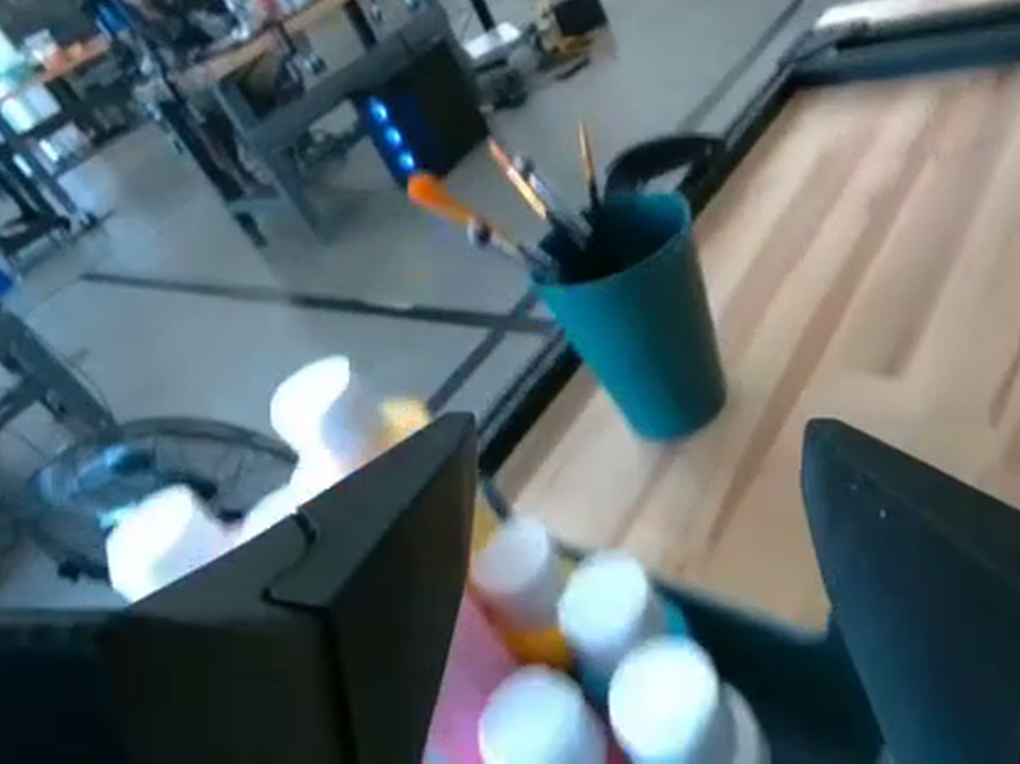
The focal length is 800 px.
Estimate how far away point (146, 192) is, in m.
5.263
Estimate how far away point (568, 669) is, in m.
0.240
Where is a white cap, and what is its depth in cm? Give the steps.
Location: (541, 728)
Opposite edges: (482, 714), (593, 714)
Size in pixels = 593 - 482 = 111 px
Physical size ~ 2.8 cm
Distance = focal length * physical size / size in pixels = 800 * 2.8 / 111 = 20.2 cm
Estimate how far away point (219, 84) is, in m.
3.017
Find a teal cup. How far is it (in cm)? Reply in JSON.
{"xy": [627, 308], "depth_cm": 34.6}
